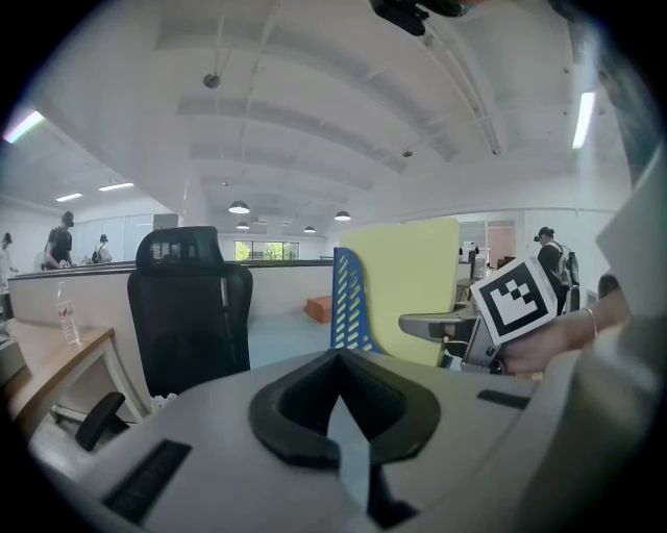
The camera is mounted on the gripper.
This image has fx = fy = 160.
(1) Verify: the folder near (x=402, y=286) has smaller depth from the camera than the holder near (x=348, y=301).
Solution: yes
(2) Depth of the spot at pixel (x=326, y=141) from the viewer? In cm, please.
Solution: Roughly 287.2 cm from the viewpoint.
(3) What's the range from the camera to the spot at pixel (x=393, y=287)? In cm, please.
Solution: It's roughly 24.8 cm from the lens.
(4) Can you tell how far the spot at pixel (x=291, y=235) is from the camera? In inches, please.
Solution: Its depth is about 229.8 in.
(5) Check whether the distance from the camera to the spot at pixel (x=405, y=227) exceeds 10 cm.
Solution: yes
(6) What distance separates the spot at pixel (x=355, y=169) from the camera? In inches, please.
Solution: About 151.9 in from the camera.
